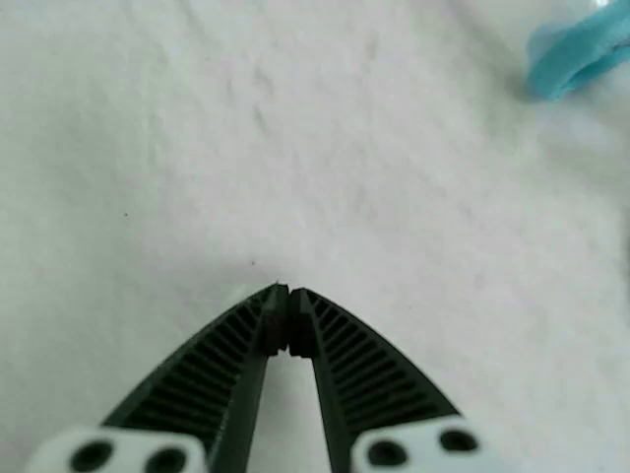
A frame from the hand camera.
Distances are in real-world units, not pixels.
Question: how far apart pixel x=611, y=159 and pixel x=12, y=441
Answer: About 240 millimetres

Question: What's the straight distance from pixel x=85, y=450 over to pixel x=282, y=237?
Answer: About 101 millimetres

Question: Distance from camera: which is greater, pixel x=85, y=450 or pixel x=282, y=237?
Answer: Pixel x=282, y=237

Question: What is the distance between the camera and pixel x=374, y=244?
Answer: About 164 millimetres

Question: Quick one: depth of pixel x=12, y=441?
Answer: About 162 millimetres

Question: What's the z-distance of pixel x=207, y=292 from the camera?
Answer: About 164 millimetres

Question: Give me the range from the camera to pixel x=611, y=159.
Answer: About 158 millimetres

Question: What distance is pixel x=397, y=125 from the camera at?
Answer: About 167 millimetres

